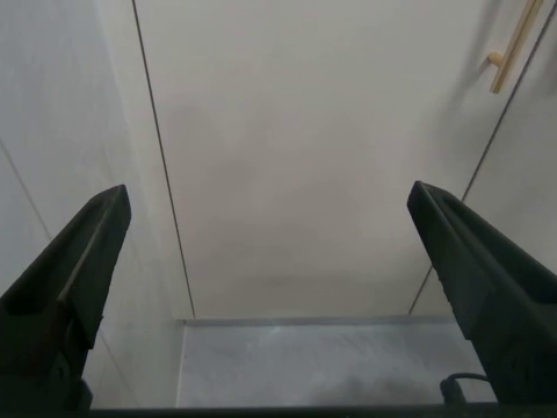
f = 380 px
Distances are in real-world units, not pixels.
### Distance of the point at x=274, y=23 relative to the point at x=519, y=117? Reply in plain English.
roughly 31.6 cm

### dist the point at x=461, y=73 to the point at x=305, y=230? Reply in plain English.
The distance is about 27.6 cm.

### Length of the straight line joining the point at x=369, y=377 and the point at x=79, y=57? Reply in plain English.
Close to 71.3 cm.

